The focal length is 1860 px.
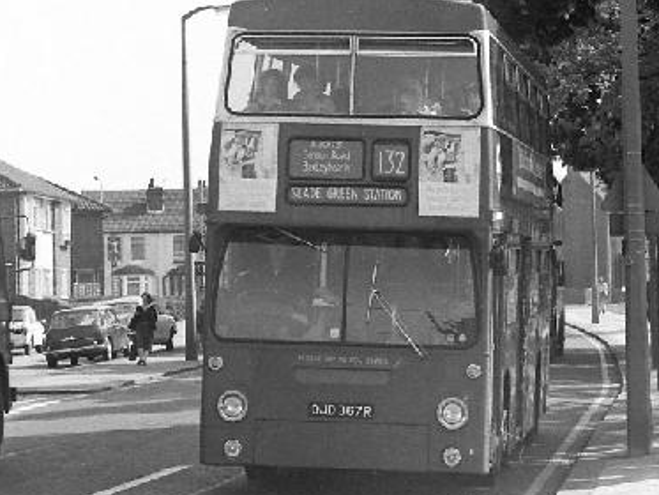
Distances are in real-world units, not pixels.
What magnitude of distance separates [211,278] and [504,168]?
2707 mm

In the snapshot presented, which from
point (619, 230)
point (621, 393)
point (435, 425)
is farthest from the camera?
point (621, 393)

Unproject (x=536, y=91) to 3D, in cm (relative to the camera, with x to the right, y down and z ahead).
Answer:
(221, -167, 1982)

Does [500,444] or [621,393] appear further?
[621,393]

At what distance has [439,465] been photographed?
1530 centimetres

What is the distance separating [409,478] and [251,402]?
2513 mm

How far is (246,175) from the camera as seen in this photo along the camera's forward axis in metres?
15.5

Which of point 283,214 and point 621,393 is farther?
point 621,393

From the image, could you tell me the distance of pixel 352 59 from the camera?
1568 centimetres

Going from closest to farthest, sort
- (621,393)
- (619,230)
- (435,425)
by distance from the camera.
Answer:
(435,425) < (619,230) < (621,393)

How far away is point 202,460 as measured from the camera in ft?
51.8

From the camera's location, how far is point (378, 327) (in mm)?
15565

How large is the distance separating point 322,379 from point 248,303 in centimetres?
93

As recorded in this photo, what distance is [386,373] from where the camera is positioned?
1544cm

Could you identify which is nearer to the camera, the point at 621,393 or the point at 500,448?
the point at 500,448

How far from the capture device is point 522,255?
18102 mm

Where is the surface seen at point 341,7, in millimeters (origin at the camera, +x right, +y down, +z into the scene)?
(106, -2053, 15946)

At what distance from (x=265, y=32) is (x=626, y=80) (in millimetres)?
4382

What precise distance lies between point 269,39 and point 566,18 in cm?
778

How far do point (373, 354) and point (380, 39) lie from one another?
266cm

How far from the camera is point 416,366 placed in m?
15.4

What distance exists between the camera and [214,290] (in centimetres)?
1576

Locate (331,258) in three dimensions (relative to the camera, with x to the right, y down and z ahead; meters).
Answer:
(0.02, 0.10, 15.58)
